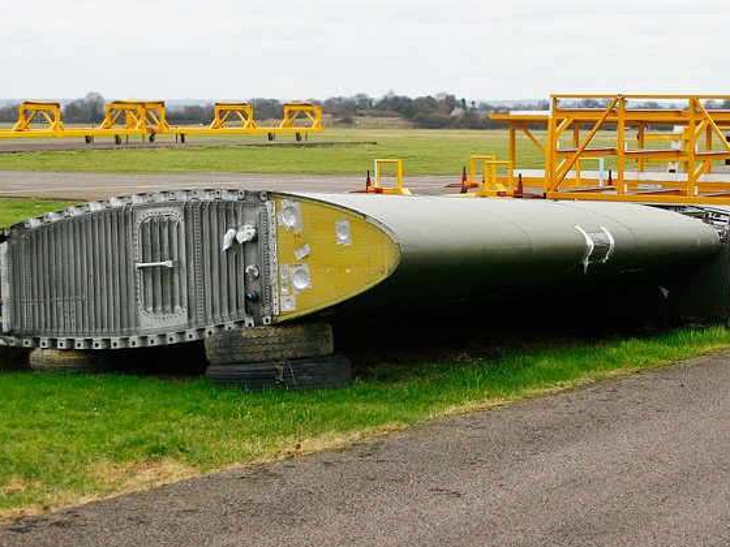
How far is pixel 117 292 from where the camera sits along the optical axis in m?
9.77

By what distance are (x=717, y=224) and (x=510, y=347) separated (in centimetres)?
281

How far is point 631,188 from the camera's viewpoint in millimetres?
23921

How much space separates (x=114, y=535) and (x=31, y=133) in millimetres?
54522

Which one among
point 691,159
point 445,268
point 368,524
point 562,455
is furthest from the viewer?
point 691,159

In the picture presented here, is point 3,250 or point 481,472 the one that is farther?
point 3,250

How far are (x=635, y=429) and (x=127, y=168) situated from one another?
3636cm

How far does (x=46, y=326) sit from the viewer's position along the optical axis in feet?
33.6

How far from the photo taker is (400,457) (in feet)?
24.2

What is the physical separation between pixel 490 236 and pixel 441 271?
0.84 meters

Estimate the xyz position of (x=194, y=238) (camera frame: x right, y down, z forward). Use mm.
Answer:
(-1400, -289, 9402)

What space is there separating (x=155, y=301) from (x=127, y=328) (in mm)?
393

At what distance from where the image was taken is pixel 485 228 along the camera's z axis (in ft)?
31.9

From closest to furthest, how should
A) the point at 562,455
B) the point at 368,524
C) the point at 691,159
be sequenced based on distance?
the point at 368,524 → the point at 562,455 → the point at 691,159

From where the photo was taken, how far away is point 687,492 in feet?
21.2

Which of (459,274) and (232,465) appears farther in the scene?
(459,274)

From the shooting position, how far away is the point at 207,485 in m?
6.96

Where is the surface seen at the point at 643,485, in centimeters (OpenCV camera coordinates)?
(166, 127, 665)

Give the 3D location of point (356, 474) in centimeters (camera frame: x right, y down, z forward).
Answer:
(-5, 125, 705)

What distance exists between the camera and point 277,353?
9.23m

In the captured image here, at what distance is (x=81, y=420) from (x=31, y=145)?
5681 centimetres

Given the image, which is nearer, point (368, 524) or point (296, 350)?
point (368, 524)

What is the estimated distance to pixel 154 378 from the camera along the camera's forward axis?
1008cm
